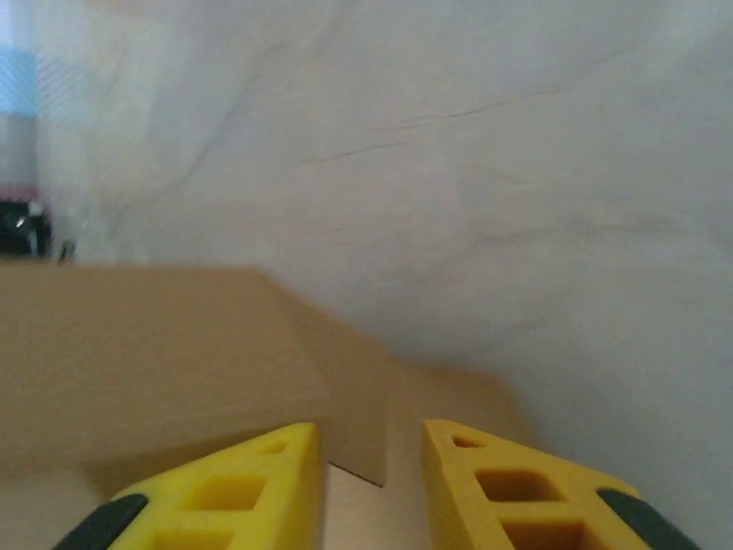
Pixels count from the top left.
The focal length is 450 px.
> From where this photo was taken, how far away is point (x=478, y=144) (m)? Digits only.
0.142
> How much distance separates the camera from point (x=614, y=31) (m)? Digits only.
0.114
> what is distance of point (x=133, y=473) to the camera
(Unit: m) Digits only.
0.085
